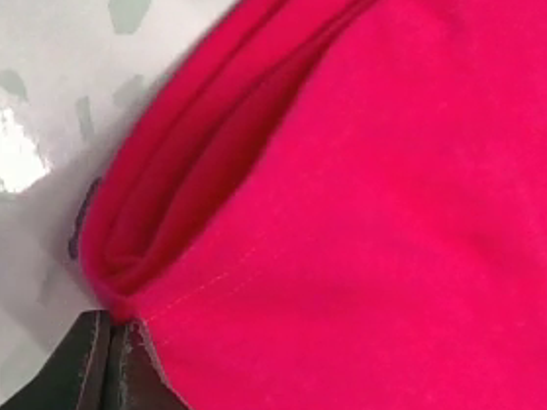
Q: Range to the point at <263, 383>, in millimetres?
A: 208
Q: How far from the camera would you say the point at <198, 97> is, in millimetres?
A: 191
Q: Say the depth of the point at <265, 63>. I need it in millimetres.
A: 201
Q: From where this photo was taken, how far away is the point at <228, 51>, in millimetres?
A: 195
